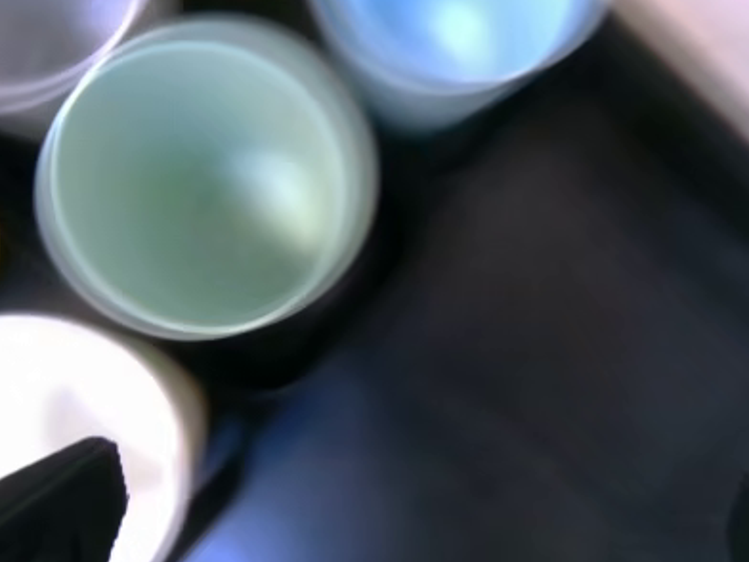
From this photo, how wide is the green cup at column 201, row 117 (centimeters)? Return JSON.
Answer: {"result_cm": 7.4}
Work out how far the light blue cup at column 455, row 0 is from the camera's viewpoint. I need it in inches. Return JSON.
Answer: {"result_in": 6.6}
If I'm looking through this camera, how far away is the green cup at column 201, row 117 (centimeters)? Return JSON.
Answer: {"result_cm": 16.7}
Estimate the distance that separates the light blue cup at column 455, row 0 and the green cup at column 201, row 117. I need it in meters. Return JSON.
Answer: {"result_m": 0.075}
